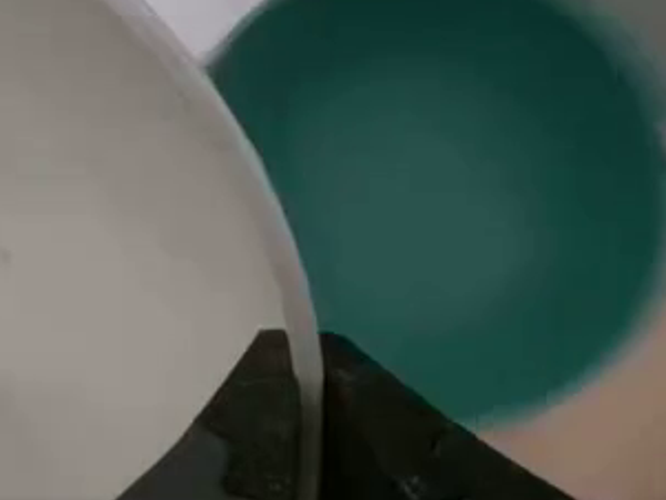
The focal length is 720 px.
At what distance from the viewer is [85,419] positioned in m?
0.136

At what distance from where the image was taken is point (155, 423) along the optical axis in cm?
13.1

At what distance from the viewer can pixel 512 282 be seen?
285 mm

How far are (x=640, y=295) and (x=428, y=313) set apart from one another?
0.077 m

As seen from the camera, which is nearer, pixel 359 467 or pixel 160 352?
pixel 359 467

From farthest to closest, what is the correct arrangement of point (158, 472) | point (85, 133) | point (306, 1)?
point (306, 1) → point (85, 133) → point (158, 472)

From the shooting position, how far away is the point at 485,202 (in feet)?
0.955

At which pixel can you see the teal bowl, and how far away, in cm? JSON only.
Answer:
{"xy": [450, 171], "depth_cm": 29.2}

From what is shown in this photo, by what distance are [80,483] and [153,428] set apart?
2.1 cm

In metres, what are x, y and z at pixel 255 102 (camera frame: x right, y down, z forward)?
(-0.030, -0.055, 0.266)

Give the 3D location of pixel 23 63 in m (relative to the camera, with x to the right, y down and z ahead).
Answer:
(-0.052, -0.032, 0.114)

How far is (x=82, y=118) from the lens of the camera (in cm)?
11.8

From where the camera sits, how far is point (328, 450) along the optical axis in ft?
0.278

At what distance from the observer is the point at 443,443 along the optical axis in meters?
0.071

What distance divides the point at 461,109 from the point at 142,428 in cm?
19.7

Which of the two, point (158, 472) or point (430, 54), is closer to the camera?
point (158, 472)

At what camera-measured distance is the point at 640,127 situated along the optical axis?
0.253 meters

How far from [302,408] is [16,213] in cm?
7.7
